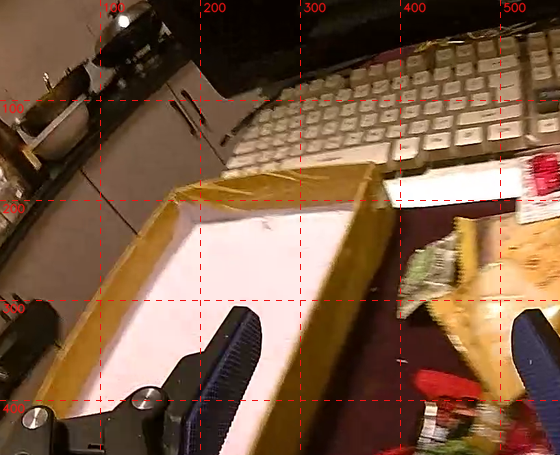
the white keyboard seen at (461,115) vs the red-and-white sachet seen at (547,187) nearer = red-and-white sachet
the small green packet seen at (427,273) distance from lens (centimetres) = 21.4
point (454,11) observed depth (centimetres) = 31.0
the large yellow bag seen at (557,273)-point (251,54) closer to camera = large yellow bag seen at (557,273)
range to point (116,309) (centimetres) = 36.0
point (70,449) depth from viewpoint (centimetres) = 7.2
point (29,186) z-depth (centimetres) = 92.8
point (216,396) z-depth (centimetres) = 8.8
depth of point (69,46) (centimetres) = 141.1
